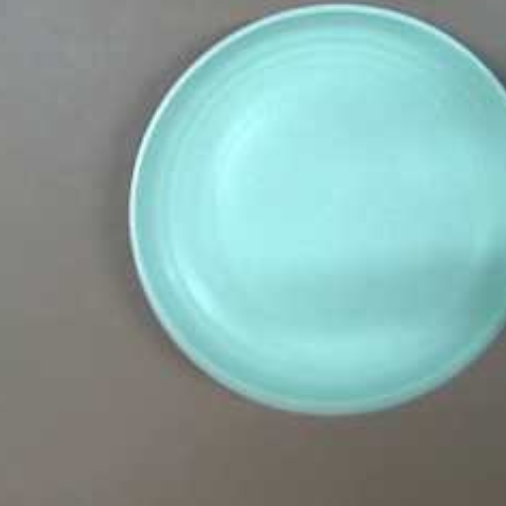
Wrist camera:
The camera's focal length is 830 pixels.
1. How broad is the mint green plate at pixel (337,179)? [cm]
20.2
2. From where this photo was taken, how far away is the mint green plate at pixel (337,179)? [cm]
41.3
